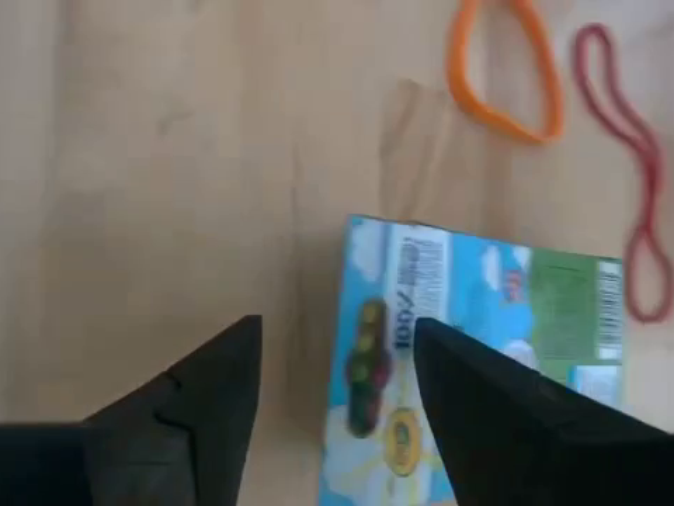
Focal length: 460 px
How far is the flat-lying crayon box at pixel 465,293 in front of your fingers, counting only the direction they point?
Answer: 1.2 cm.
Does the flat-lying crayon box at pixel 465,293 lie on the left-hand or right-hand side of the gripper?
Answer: Right.
